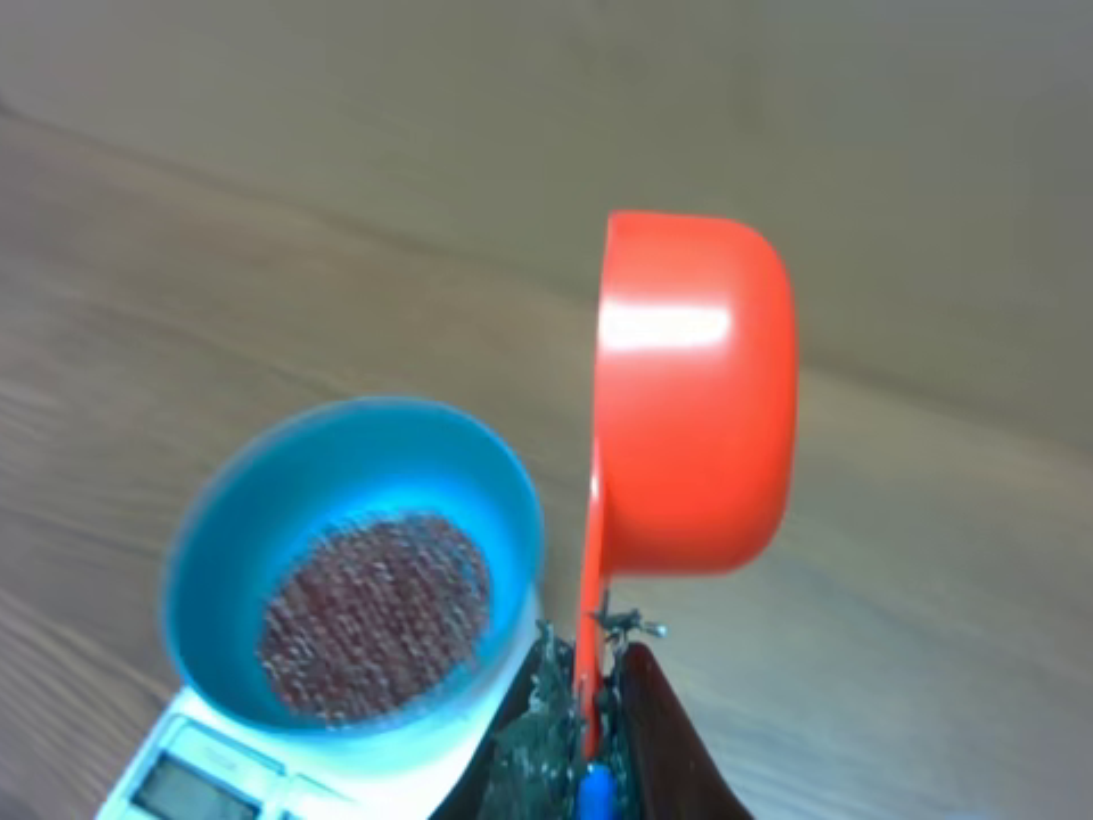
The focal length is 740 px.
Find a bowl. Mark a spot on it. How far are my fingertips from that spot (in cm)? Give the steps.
Where the fingertips would meet: pixel (609, 677), depth ≈ 9.5 cm
Bowl: pixel (367, 458), depth ≈ 40.2 cm
Ahead = object depth − fingertip depth = 40.2 − 9.5 = 30.7 cm
Right of the fingertips ≈ -13.2 cm
Down from the fingertips ≈ -0.6 cm
Total distance = √(ahead² + right² + down²) = √(30.7² + (-13.2)² + (-0.6)²) = 33.4 cm
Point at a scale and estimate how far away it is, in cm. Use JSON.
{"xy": [215, 771], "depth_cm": 35.4}
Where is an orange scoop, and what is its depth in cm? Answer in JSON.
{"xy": [695, 310], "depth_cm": 9.8}
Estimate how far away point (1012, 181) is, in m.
0.379
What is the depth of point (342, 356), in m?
0.551
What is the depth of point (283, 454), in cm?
37.8
